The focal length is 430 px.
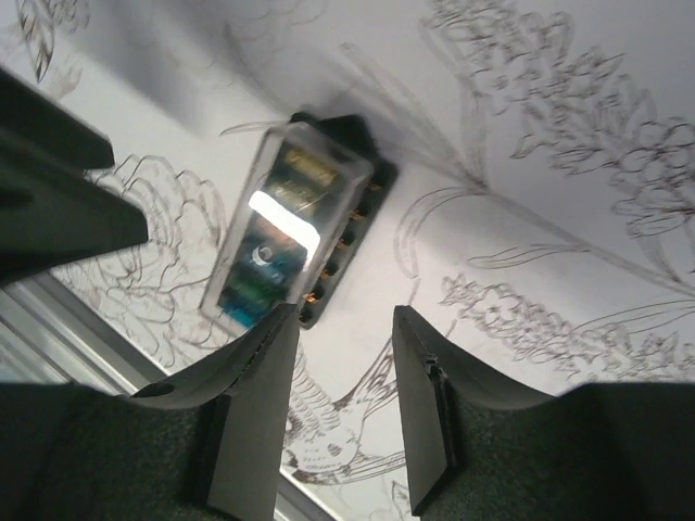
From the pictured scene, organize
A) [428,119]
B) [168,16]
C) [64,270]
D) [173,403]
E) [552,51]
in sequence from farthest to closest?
[64,270]
[168,16]
[428,119]
[552,51]
[173,403]

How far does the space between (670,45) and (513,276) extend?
0.10 m

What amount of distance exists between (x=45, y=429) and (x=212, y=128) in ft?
0.64

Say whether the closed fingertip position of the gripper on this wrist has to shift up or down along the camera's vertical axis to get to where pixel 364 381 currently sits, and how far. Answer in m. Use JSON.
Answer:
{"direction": "down", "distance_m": 0.045}

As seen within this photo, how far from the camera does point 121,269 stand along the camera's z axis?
25.7 centimetres

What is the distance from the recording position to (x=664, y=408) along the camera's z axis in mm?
34

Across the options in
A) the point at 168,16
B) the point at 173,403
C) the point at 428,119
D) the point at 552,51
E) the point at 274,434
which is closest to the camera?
the point at 173,403

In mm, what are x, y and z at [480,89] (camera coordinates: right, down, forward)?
(50, -67, 164)

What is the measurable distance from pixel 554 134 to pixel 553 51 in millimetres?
29

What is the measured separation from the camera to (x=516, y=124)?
16.4 centimetres

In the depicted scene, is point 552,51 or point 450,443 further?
point 552,51

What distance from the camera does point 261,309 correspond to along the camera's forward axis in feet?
0.61

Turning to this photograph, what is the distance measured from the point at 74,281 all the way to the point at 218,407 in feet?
0.87

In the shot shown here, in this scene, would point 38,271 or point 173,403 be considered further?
point 38,271

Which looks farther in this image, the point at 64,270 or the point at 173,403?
the point at 64,270

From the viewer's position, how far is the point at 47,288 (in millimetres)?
292

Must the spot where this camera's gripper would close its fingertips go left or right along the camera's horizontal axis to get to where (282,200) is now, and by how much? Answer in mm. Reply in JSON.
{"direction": "left", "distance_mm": 21}

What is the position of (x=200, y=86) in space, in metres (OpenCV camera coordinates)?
(-0.071, -0.084, 0.200)

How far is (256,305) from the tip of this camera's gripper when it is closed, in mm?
52

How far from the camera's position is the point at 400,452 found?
0.24 m

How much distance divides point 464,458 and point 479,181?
0.444ft

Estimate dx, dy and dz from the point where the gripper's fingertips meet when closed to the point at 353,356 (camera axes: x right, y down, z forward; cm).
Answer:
(0.7, 3.1, 7.6)

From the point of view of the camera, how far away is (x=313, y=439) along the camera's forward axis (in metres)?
0.25

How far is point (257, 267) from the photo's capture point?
18.0cm

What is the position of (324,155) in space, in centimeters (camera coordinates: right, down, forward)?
(-1.0, -3.9, 15.6)

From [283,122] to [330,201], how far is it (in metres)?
0.06

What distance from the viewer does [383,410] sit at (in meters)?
0.23
